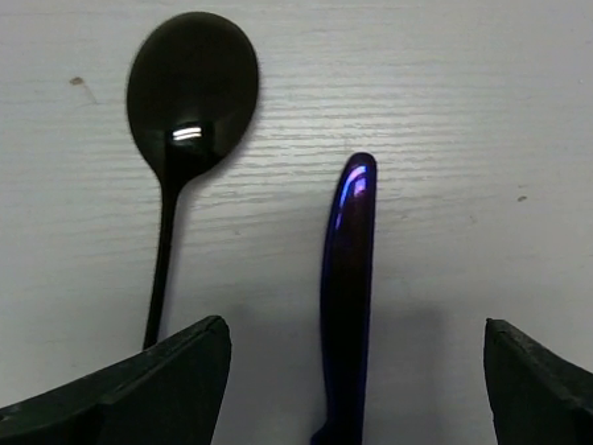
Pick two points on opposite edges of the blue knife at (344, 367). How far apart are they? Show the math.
True span ≈ 1.5 cm
Edge pixels: (323, 367), (367, 369)
Apparent span = √((367 − 323)² + (369 − 367)²) = 44 px
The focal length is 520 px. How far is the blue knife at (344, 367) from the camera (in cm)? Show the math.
Depth = focal length × true span ÷ apparent span = 520 × 1.5 ÷ 44 = 17.7 cm
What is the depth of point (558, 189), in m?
0.185
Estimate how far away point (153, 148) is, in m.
0.157
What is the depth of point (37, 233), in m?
0.167
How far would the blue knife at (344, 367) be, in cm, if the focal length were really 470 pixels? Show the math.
Depth = focal length × true span ÷ apparent span = 470 × 1.5 ÷ 44 = 16.0 cm
